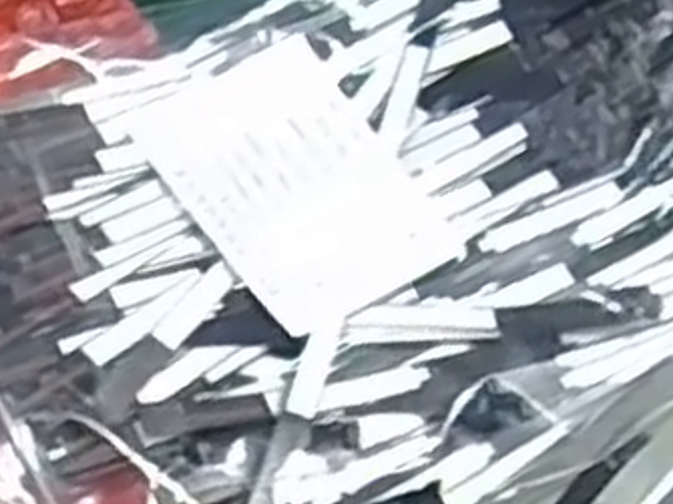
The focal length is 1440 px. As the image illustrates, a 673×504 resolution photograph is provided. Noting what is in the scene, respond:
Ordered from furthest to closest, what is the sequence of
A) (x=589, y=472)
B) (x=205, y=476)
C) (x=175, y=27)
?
1. (x=175, y=27)
2. (x=589, y=472)
3. (x=205, y=476)

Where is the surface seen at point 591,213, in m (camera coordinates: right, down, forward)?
(0.061, -0.009, 0.343)

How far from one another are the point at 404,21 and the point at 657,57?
0.209ft

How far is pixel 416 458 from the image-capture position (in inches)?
11.93

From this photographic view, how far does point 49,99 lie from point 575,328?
0.439 feet

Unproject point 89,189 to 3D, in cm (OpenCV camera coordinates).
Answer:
(-5.6, -1.4, 33.0)

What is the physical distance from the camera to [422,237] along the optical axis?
337mm

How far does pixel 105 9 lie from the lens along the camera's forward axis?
362mm

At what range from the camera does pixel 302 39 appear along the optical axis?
35.6cm

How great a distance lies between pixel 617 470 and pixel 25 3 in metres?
0.183

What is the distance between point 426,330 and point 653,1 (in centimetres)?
10.8

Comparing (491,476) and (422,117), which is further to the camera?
(422,117)

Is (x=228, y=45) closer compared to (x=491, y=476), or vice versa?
(x=491, y=476)

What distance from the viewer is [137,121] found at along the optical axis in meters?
0.342

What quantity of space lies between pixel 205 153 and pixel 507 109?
0.247 feet

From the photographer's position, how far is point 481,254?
0.339m

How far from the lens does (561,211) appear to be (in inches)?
13.59

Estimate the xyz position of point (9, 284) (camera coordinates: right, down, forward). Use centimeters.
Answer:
(-6.9, 0.7, 30.5)

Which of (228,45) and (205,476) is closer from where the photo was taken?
(205,476)

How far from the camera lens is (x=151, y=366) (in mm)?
304

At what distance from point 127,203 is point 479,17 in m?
0.104

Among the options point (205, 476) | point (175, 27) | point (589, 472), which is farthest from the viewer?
point (175, 27)

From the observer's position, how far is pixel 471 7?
36.8 cm
